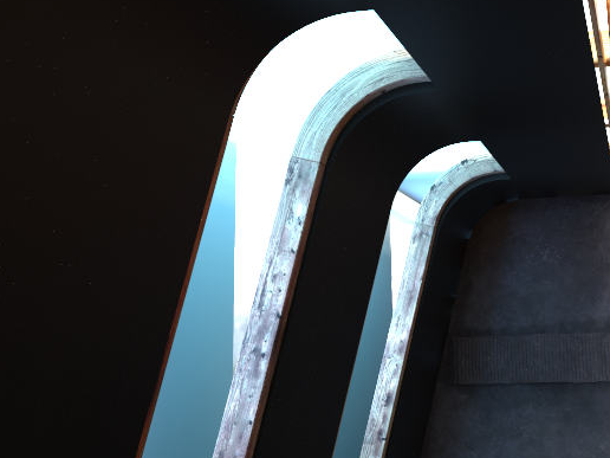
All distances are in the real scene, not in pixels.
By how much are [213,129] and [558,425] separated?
264 inches

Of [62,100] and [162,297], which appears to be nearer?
[62,100]

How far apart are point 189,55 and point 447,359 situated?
6976mm

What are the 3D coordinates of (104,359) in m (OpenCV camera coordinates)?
(-0.73, 0.46, 4.00)

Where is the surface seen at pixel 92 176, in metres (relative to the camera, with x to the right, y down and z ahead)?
(-0.71, -0.18, 3.60)

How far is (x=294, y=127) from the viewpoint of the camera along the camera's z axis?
9183mm

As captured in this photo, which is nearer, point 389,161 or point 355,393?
point 389,161

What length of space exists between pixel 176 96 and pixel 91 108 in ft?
1.88

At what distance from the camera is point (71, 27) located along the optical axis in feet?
10.7

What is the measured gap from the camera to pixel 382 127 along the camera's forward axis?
20.3 ft

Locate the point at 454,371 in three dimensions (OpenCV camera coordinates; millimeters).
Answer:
(1471, 1378, 10384)

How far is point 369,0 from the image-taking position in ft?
13.8

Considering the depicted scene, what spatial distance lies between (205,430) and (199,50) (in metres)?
3.74

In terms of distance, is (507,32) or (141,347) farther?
(507,32)

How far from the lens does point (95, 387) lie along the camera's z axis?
3985mm

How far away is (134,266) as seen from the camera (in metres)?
4.03

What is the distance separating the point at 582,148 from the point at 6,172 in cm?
524

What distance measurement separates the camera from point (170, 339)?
179 inches

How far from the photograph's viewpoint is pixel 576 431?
9.97 meters

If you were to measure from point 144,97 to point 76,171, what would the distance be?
1.43 ft

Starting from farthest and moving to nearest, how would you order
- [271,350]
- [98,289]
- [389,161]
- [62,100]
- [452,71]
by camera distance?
[389,161], [271,350], [452,71], [98,289], [62,100]

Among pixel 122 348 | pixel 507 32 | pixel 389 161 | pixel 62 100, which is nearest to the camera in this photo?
pixel 62 100

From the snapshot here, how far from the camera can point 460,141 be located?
718 centimetres
